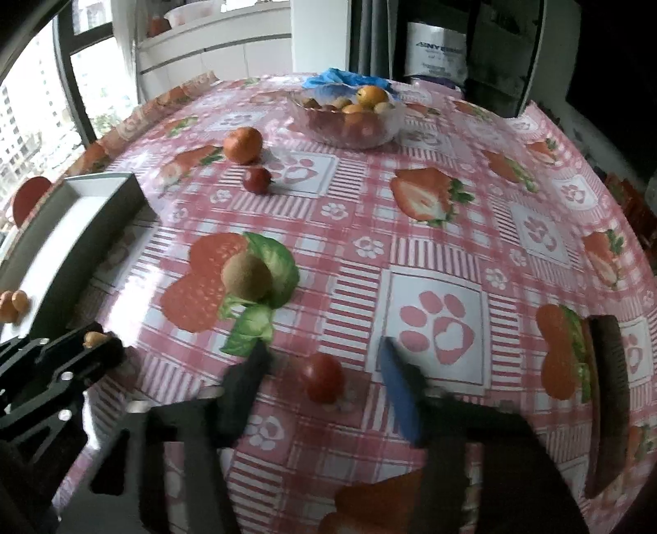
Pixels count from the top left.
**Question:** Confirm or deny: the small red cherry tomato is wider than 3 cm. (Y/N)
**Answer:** N

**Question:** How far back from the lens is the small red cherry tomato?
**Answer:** 10.4 cm

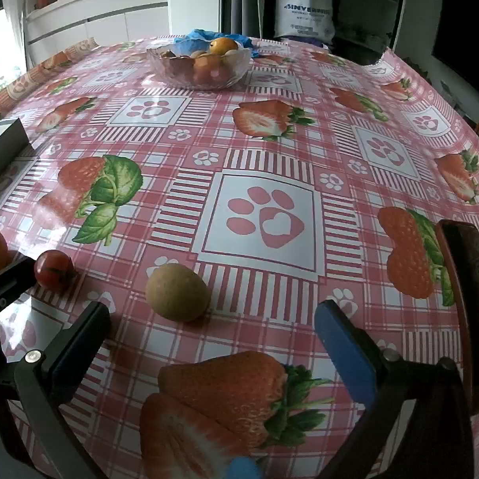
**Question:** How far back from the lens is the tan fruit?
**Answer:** 9.8 cm

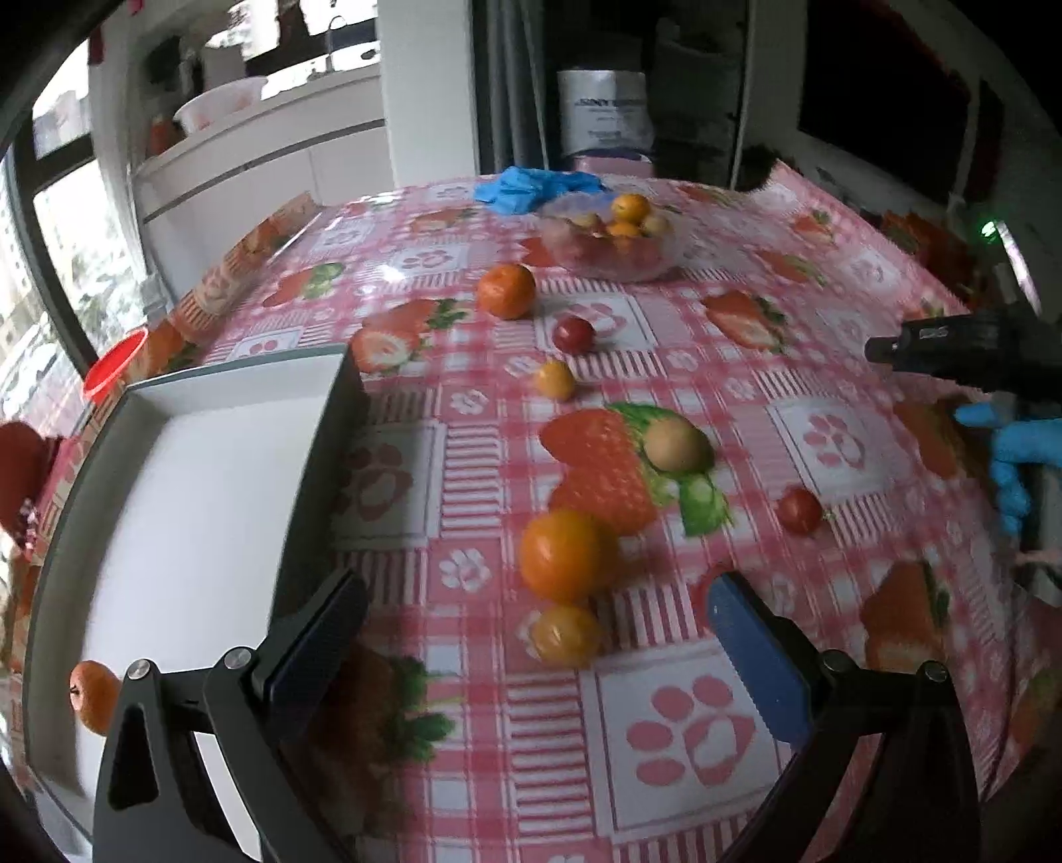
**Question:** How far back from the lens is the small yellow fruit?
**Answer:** 12.6 cm

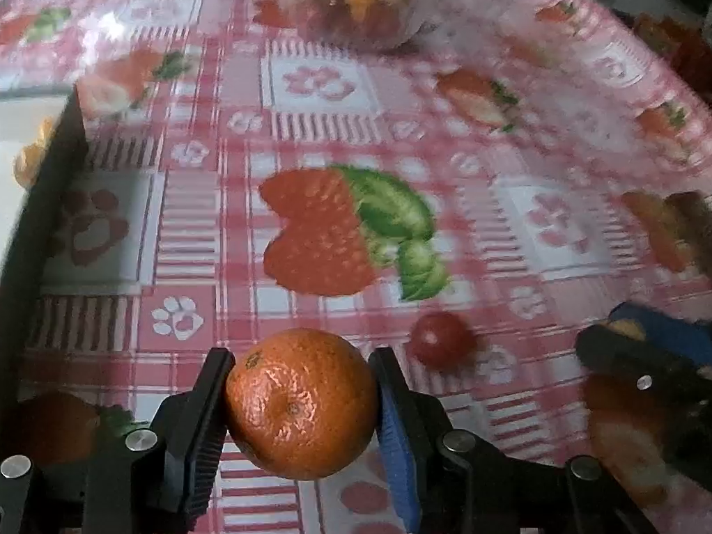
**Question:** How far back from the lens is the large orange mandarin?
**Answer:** 9.4 cm

